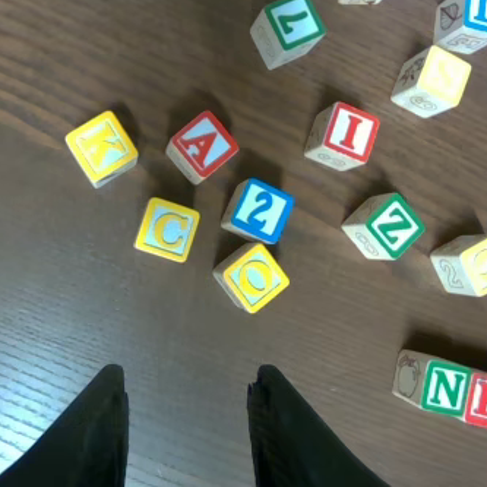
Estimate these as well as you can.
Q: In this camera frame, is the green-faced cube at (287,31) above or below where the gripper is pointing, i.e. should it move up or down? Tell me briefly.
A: In the picture, up.
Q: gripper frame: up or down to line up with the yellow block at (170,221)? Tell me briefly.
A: The gripper should go down.
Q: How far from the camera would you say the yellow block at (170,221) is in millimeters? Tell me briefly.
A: The depth is 263 millimetres.
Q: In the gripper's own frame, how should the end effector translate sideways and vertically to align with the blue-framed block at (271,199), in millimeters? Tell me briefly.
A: Move 50 millimetres right and 35 millimetres down.
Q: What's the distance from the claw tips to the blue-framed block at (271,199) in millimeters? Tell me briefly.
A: Estimated at 190 millimetres.
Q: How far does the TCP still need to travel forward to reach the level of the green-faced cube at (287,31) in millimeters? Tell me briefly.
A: Something like 230 millimetres.
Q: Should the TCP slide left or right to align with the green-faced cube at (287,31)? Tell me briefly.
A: That's right.
